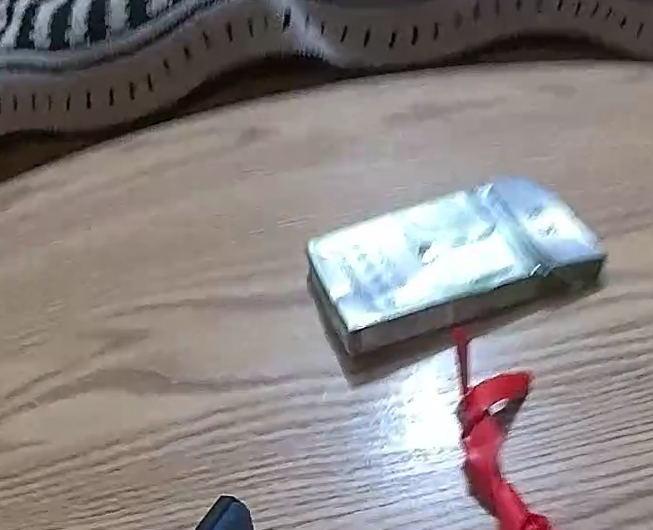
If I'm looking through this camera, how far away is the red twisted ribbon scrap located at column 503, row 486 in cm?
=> 14 centimetres.
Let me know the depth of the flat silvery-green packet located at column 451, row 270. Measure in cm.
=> 19 centimetres.
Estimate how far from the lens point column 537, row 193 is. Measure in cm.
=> 22 centimetres.
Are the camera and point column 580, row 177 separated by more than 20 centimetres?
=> Yes.
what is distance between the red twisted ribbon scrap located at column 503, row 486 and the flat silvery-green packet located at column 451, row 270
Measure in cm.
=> 8 centimetres.
